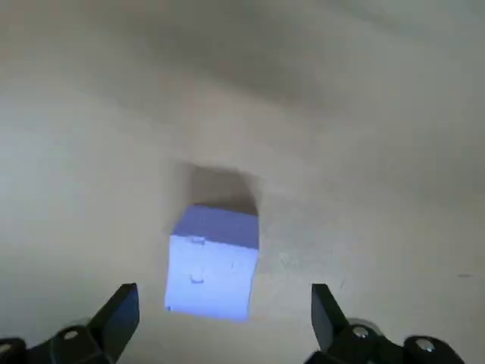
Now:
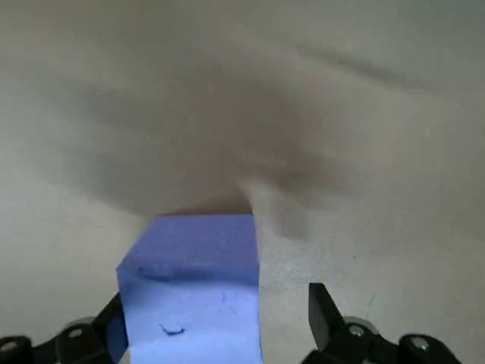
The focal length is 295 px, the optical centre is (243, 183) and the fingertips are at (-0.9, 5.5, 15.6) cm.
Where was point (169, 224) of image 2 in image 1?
[202, 211]
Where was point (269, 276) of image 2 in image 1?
[265, 259]
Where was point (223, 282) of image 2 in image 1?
[233, 255]
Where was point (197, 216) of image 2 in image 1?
[220, 210]
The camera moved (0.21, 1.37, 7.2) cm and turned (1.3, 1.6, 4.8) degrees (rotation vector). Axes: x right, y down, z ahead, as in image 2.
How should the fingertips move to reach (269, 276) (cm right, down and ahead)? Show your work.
In image 1: (265, 259)
Lens distortion: small, but the parallax is too slight for a reliable depth
Depth ≈ 18.9 cm
Right of the camera = (x - centre x) · depth / focal length = (269 - 243) · 18.9 / 295 = 1.7 cm
Down from the camera = (y - centre y) · depth / focal length = (276 - 183) · 18.9 / 295 = 6.0 cm
Offset = (right, down, depth) - fingertips = (1.7, 6.0, 18.9) - (-0.9, 5.5, 15.6) = (2.6, 0.5, 3.3) cm
If I closed now, would that point be between the fingertips? no
